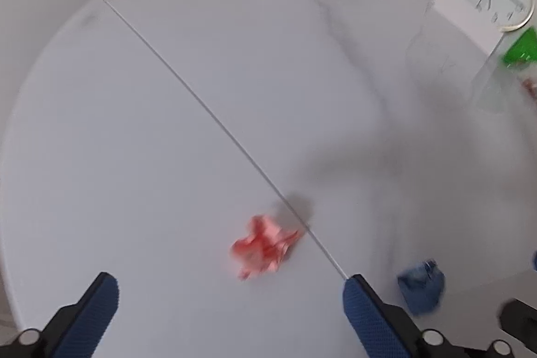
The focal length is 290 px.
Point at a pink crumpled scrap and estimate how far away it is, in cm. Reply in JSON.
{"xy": [264, 246], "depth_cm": 19.5}
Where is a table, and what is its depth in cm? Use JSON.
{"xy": [152, 142], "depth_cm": 23.9}
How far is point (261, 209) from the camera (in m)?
0.215
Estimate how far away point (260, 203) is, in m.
0.217
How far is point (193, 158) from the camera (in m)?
0.232
